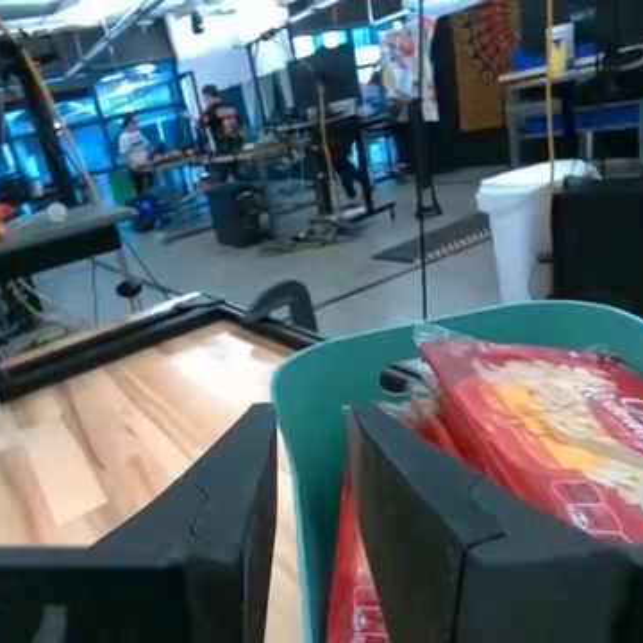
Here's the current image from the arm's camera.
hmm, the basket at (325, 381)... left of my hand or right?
right
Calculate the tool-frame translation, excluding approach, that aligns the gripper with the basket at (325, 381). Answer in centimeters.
right: 2.5 cm, down: 9.4 cm
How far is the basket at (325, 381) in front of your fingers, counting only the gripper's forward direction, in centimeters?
20.8 cm
